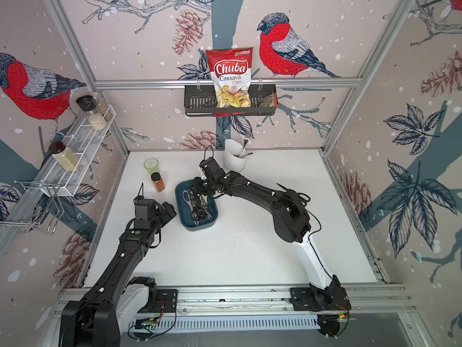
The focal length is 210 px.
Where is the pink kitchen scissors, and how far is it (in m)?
(187, 195), 1.017 m
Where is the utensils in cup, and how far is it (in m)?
(242, 155), 1.089 m
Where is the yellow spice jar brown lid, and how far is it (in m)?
(65, 157), 0.674 m
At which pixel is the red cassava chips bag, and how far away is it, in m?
(230, 76), 0.833 m
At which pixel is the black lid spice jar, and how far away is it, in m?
(87, 103), 0.787 m
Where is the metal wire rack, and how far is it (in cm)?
(35, 207), 67.4 cm
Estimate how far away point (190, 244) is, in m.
0.885
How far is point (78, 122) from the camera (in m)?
0.843
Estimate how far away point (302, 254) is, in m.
0.610
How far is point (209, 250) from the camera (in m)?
0.880
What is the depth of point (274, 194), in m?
0.607
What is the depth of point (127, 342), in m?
0.684
